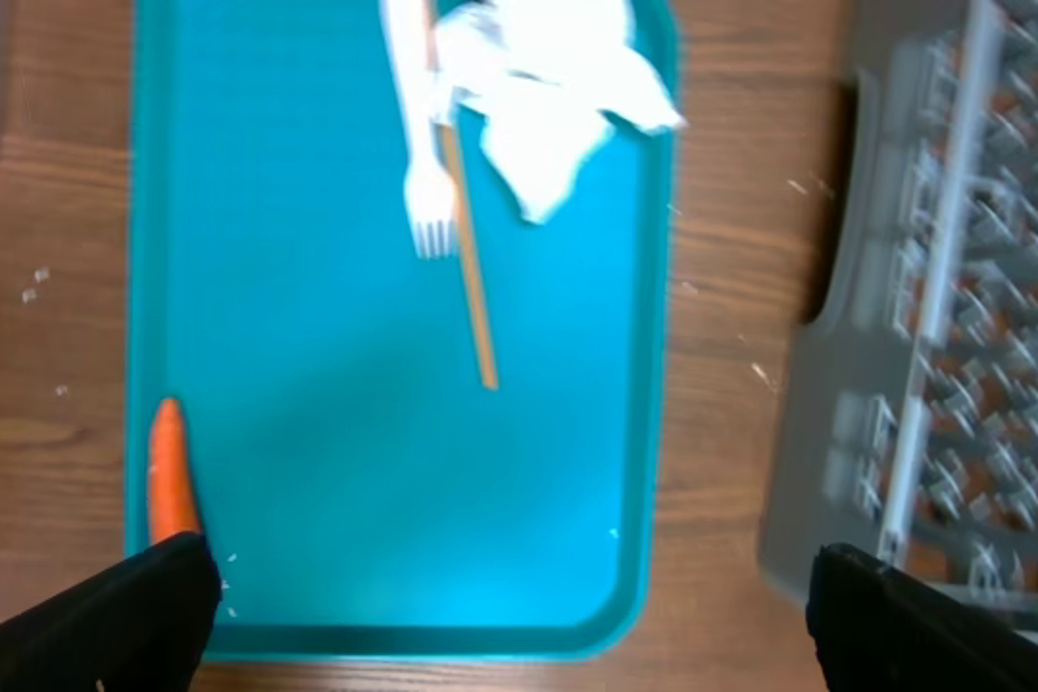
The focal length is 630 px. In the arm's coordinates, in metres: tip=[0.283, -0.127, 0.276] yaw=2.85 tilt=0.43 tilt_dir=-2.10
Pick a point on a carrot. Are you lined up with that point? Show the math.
Carrot: pixel (170, 487)
Where the gripper would land: (462, 387)
Offset right in the picture ≈ -0.162 m
Offset up in the picture ≈ -0.054 m
Picture right, in the arm's axes = (cos(yaw), sin(yaw)) = (cos(2.85), sin(2.85)) = (-0.958, 0.287)
Picture up, in the arm's axes = (-sin(yaw), cos(yaw)) = (-0.287, -0.958)
Move = offset right · picture right + offset up · picture up = -0.162 · (-0.958, 0.287) + (-0.054) · (-0.287, -0.958) = (0.171, 0.005) m
Goal = tip + move = (0.283, -0.127) + (0.171, 0.005) = (0.454, -0.122) m
Distance to move = √(0.171² + 0.005²) = 0.171 m
Lined up (within 0.02 m)? 0.171 ≥ 0.02, so no
